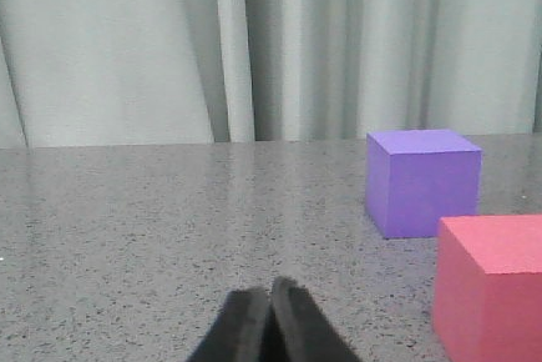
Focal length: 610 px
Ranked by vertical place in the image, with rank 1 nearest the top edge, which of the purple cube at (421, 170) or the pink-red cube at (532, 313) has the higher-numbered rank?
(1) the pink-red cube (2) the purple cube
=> (1)
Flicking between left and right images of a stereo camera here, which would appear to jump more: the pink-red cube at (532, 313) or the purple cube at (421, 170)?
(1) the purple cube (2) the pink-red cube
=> (2)
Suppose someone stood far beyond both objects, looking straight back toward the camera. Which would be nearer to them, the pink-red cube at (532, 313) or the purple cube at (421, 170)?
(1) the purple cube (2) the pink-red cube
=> (1)
